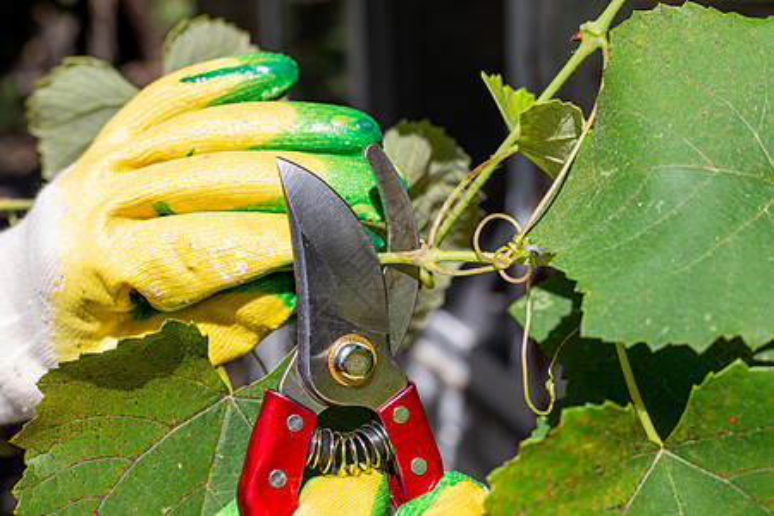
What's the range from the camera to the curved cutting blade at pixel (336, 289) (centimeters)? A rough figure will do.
That's 42 centimeters.
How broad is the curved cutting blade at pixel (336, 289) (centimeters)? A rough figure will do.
About 3 centimeters.
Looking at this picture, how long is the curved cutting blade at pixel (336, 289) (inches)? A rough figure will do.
I'd guess 3 inches.
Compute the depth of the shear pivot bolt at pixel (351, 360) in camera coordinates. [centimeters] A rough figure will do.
The shear pivot bolt at pixel (351, 360) sits about 41 centimeters away.
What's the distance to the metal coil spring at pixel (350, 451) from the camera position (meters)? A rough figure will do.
Roughly 0.44 meters.
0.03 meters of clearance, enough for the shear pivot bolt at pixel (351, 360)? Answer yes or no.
yes
